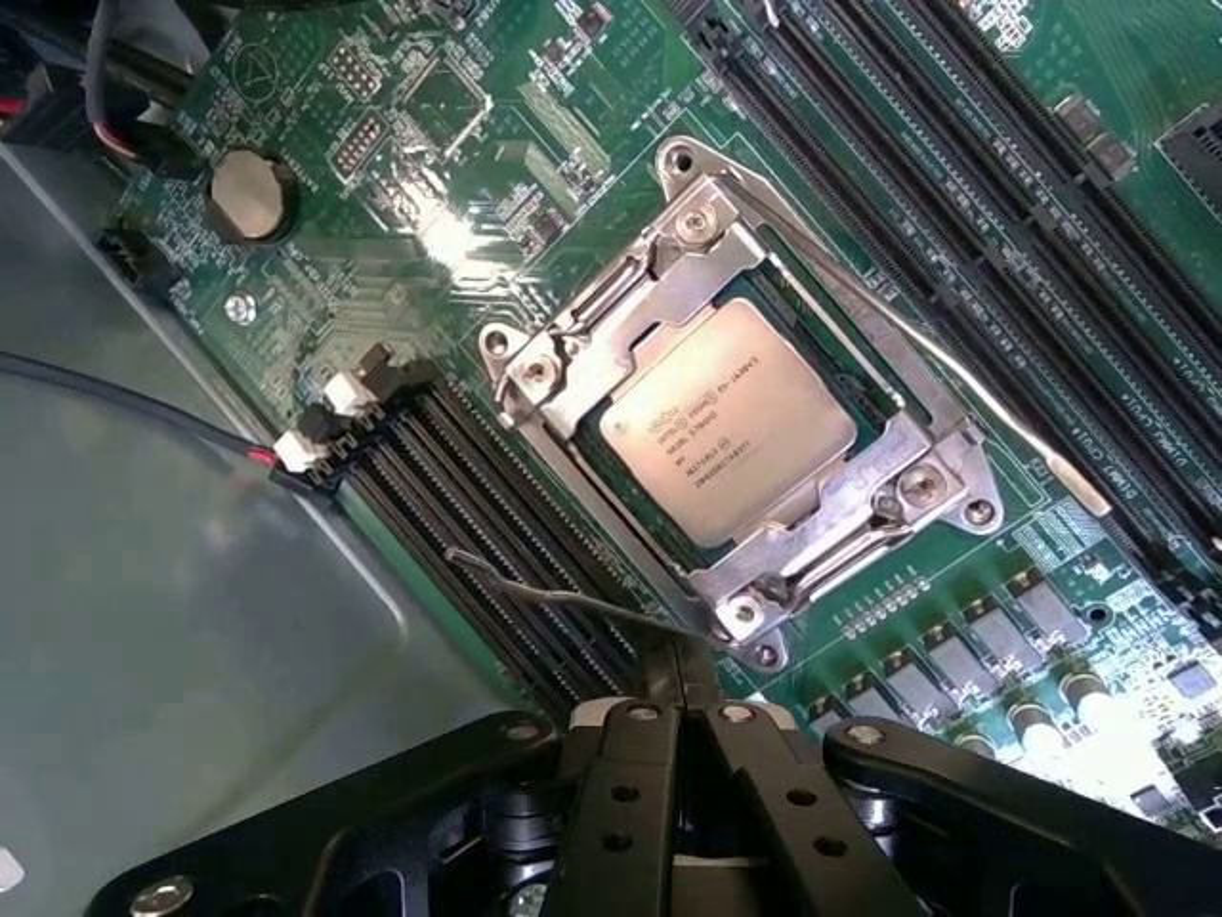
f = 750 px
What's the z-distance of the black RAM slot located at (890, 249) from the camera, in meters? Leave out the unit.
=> 0.145
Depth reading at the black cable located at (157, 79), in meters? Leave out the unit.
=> 0.188
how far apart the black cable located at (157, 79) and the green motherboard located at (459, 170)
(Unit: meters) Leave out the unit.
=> 0.089
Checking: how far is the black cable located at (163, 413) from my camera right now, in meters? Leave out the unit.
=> 0.172
